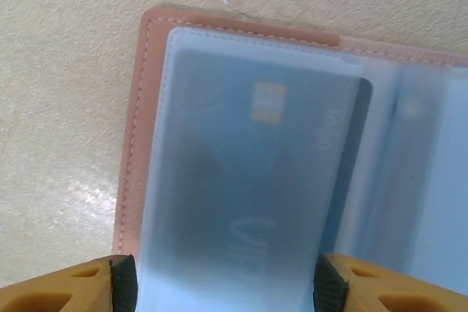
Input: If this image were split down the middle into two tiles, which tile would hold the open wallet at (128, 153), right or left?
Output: left
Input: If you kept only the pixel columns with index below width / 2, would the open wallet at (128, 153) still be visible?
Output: yes
